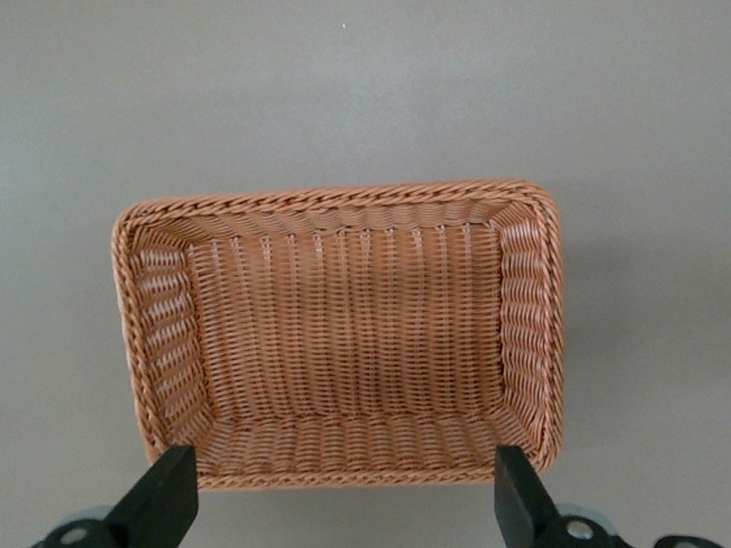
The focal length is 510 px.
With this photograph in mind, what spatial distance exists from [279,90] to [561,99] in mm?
237

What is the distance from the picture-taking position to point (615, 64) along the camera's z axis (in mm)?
408

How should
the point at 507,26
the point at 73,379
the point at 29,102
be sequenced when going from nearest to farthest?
the point at 507,26, the point at 29,102, the point at 73,379

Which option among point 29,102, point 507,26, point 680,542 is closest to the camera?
point 680,542

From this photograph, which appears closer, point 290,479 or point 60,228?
point 290,479

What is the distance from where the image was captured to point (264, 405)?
1.547 feet

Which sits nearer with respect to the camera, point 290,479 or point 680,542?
point 680,542

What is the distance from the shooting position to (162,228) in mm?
406

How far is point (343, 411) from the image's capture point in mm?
470

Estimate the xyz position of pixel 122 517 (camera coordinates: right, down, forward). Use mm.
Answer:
(-55, 55, 117)

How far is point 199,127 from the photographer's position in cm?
43.5

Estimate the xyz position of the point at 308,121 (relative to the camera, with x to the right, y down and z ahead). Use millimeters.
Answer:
(-48, -130, 430)

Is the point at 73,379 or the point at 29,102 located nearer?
the point at 29,102

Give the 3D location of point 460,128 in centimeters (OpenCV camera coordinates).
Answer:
(8.0, -12.3, 42.4)

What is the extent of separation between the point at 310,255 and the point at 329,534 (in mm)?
277

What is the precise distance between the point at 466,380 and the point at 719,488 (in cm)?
26.7

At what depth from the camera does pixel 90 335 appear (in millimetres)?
474

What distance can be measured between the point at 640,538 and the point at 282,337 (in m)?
0.40

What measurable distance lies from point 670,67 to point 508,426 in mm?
332

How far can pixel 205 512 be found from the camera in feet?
1.64

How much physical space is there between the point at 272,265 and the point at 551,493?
34.1cm

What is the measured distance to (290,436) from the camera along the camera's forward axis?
456 millimetres

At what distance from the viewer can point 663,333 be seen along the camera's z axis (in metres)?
0.45
